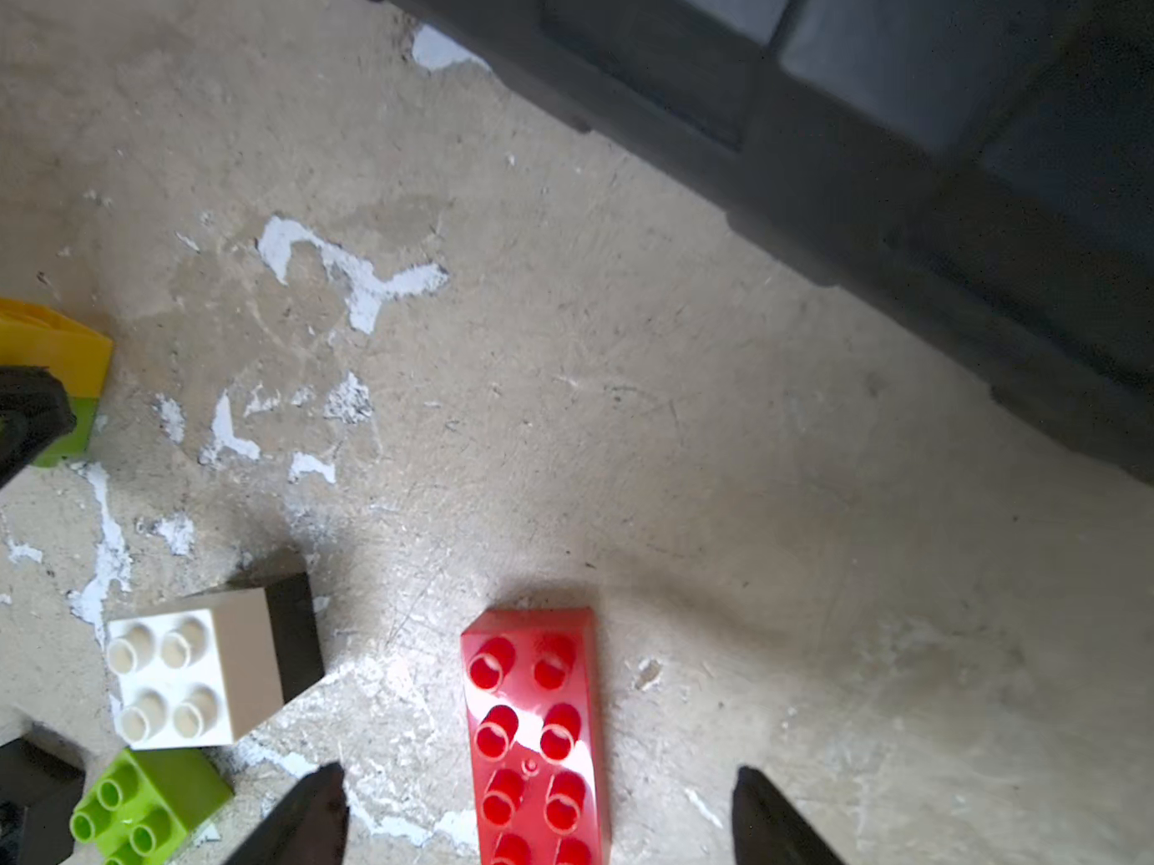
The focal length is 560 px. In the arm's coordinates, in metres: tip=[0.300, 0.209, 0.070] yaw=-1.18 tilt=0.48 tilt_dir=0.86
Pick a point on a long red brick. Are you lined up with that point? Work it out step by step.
Long red brick: at (533, 753)
Spot straight below the gripper: (570, 700)
Gap right in the image ≈ -0.009 m
Gap up in the image ≈ -0.015 m
Image right, in the arm's axes = (cos(yaw), sin(yaw)) = (cos(-1.18), sin(-1.18)) = (0.381, -0.925)
Image up, in the arm's axes = (-sin(yaw), cos(yaw)) = (0.925, 0.381)
Move = gap right · image right + gap up · image up = -0.009 · (0.381, -0.925) + (-0.015) · (0.925, 0.381) = (-0.017, 0.003) m
Goal = tip + move = (0.300, 0.209) + (-0.017, 0.003) = (0.283, 0.212) m
Distance to move = √((-0.017)² + 0.003²) = 0.017 m
Lined up (within 0.02 m)? 0.017 < 0.02, so yes
